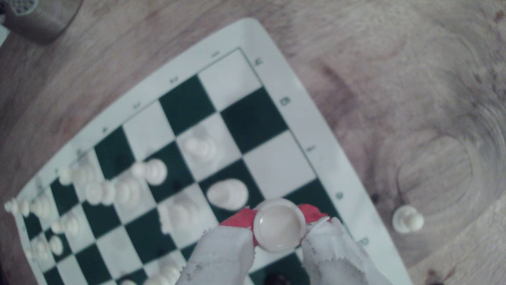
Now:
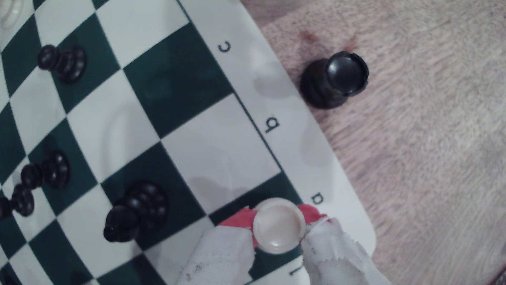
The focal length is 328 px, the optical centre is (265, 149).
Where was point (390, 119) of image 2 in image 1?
out of view
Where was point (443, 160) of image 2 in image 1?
out of view
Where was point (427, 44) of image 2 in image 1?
[481, 268]
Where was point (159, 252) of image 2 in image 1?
out of view
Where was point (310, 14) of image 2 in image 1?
[428, 269]
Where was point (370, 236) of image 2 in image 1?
out of view
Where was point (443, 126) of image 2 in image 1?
out of view
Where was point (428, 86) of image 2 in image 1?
out of view
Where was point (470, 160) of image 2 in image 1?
out of view
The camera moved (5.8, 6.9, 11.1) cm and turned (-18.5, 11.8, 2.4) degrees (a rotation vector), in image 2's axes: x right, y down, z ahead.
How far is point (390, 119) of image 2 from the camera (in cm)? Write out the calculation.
Match in image 1: out of view, so can't triangulate
Depth: about 12.7 cm
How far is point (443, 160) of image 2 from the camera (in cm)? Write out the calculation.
Match in image 1: out of view, so can't triangulate
Depth: about 13.0 cm
